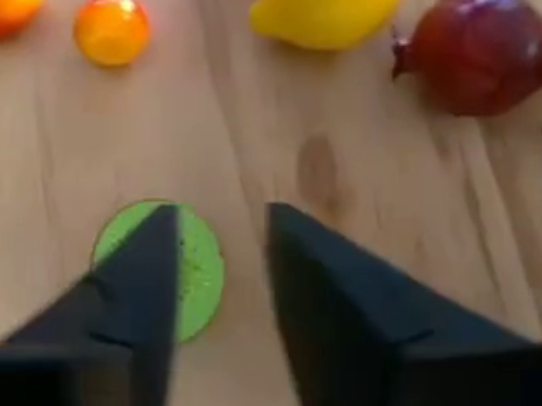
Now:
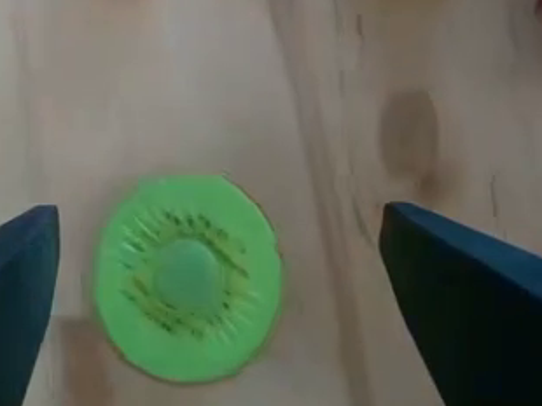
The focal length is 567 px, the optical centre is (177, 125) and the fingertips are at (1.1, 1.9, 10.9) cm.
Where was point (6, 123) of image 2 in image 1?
[30, 175]
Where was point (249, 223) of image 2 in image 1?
[198, 233]
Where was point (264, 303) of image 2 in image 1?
[212, 290]
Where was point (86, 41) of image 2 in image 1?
[85, 115]
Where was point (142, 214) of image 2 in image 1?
[124, 230]
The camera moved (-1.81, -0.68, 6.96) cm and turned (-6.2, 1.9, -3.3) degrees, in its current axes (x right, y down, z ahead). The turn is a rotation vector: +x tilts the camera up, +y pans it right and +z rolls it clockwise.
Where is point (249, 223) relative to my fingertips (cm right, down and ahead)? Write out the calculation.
Same point in image 1: (198, 233)
Lens distortion: small
With the camera's turn undone = (198, 233) rotated by (6.2, -1.9, 3.3) degrees = (175, 171)
Disparity in x = 175 - 249 = -74 px
Pixels from centre = 175 - 177 = -2 px
Depth = (focal length * move right - pixels from centre * move ahead) / disparity = (567 * (-1.81) - (-2) * 6.96) / (-74) = (-1026.27 - (-13.92)) / (-74) = -1012.35 / (-74) = 13.7 cm
Right of the camera = (x - centre x) * depth / focal length = (249 - 177) * 13.7 / 567 = 1.7 cm
Down from the camera = (y - centre y) * depth / focal length = (223 - 125) * 13.7 / 567 = 2.4 cm
Offset = (right, down, depth) - fingertips = (1.7, 2.4, 13.7) - (1.1, 1.9, 10.9) = (0.6, 0.5, 2.8) cm
Is that point where the fingertips would close? no
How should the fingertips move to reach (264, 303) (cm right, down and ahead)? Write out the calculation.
Same point in image 1: (212, 290)
Lens distortion: small
With the camera's turn undone = (212, 290) rotated by (6.2, -1.9, 3.3) degrees = (185, 226)
Disparity in x = 185 - 264 = -79 px
Pixels from centre = 185 - 177 = 8 px
Depth = (focal length * move right - pixels from centre * move ahead) / disparity = (567 * (-1.81) - 8 * 6.96) / (-79) = (-1026.27 - 55.68) / (-79) = -1081.95 / (-79) = 13.7 cm
Right of the camera = (x - centre x) * depth / focal length = (264 - 177) * 13.7 / 567 = 2.1 cm
Down from the camera = (y - centre y) * depth / focal length = (303 - 125) * 13.7 / 567 = 4.3 cm
Offset = (right, down, depth) - fingertips = (2.1, 4.3, 13.7) - (1.1, 1.9, 10.9) = (1.0, 2.4, 2.8) cm
Is that point where the fingertips would close? no
